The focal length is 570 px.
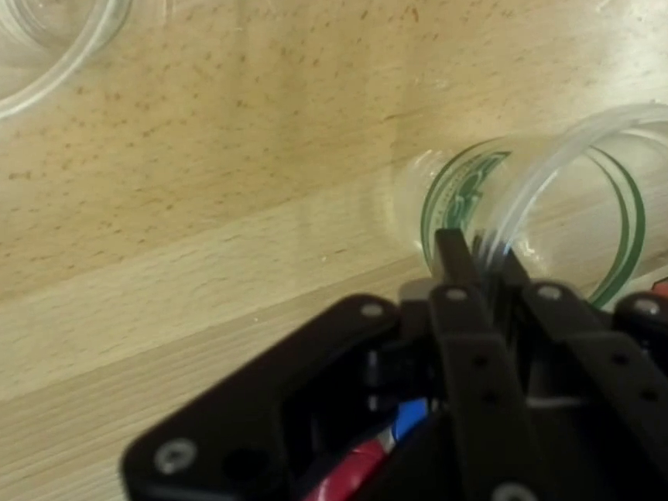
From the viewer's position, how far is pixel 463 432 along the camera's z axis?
0.078 metres

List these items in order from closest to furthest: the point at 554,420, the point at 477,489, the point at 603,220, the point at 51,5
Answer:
the point at 477,489 < the point at 554,420 < the point at 51,5 < the point at 603,220

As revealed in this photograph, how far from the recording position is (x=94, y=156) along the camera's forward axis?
0.880ft

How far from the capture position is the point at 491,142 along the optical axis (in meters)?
0.265

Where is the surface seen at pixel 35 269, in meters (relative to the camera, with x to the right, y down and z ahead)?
(-0.140, 0.009, 0.281)

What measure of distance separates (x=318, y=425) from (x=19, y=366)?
240 millimetres

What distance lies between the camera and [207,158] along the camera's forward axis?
0.270 metres

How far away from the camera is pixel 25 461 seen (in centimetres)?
30.2

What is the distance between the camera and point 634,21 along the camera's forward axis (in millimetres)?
260

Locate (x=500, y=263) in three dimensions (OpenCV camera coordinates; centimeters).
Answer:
(4.3, 0.3, 14.5)

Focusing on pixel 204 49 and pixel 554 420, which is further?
pixel 204 49

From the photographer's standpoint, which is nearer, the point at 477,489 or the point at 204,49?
the point at 477,489

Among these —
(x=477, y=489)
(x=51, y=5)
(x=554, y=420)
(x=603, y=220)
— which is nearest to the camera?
(x=477, y=489)

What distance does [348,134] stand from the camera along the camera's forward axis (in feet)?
0.883

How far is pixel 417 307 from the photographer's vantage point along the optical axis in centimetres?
12.6

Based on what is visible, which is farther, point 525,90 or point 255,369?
point 525,90

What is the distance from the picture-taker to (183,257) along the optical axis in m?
0.280

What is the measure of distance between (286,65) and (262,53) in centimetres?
1.2

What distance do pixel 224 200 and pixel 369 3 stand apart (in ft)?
0.369

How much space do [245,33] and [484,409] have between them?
22.1 cm

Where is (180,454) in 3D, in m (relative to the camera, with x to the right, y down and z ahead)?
(-0.022, 0.029, 0.083)

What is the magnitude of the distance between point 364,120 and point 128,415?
18.9cm

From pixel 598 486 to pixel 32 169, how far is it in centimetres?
26.8
